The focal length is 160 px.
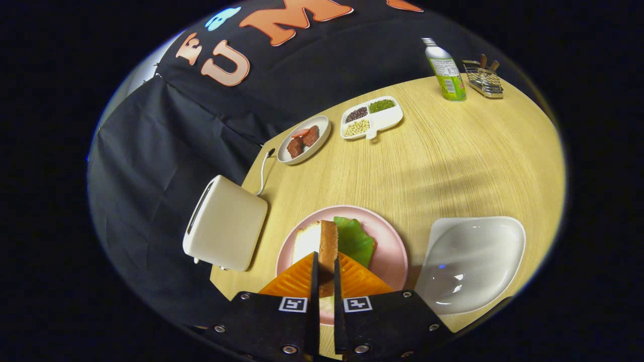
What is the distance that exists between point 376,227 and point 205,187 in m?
1.003

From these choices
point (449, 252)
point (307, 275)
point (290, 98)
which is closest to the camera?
point (307, 275)

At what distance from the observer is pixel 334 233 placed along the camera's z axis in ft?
0.511

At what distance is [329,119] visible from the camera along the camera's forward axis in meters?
0.510

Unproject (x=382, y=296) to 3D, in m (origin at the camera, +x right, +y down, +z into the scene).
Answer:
(0.029, 0.067, 0.066)

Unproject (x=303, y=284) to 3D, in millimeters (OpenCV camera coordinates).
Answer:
(-15, 72, 88)

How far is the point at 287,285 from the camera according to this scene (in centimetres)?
8.6

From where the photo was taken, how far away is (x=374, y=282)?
9.0 centimetres

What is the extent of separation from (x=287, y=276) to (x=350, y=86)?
71.1 cm

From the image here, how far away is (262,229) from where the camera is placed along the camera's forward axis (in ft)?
1.264

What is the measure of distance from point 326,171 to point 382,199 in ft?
0.527

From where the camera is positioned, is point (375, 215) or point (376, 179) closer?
point (375, 215)

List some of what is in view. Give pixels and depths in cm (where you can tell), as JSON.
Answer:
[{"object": "wooden table", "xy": [453, 166], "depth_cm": 19.0}, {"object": "pink plate", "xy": [390, 258], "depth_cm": 17.0}, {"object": "cream toaster", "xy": [226, 223], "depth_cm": 29.7}, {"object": "white tray", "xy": [473, 261]}, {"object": "bottle", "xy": [445, 71]}, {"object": "wire rack", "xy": [484, 78]}]

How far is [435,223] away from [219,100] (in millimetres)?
1170

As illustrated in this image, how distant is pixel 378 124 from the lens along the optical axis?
32.6cm

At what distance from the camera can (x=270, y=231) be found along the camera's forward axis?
1.186ft

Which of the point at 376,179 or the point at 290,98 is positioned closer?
the point at 376,179

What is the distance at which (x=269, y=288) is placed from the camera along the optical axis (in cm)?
8.0
